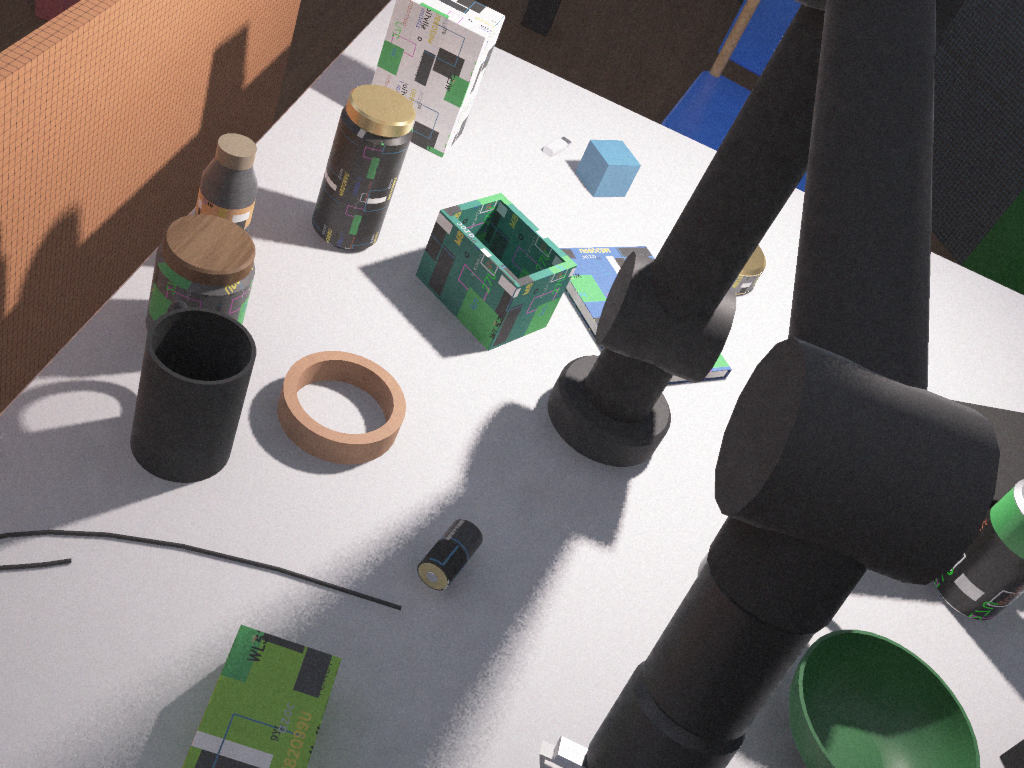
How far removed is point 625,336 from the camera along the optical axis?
83.9cm

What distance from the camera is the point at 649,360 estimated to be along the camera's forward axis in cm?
85.6

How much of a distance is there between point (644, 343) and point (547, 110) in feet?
1.798

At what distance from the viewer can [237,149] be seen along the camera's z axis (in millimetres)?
854

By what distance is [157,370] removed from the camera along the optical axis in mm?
698

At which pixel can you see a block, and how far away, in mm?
(607, 168), 1176 mm

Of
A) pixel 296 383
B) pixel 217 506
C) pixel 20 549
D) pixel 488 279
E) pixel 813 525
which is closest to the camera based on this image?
pixel 813 525

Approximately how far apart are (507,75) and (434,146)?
0.229 meters

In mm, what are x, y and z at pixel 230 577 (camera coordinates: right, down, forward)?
(-187, 128, 727)

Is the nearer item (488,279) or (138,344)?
(138,344)

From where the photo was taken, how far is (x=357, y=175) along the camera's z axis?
0.935m

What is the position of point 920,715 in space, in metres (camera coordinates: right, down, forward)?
(0.303, 0.246, 0.813)

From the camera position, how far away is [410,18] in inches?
42.14

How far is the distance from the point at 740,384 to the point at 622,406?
210 millimetres

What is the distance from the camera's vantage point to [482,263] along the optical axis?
0.939 m

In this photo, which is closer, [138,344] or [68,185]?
[138,344]

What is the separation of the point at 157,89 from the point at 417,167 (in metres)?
0.265

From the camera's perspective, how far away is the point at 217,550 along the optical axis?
73.8 cm
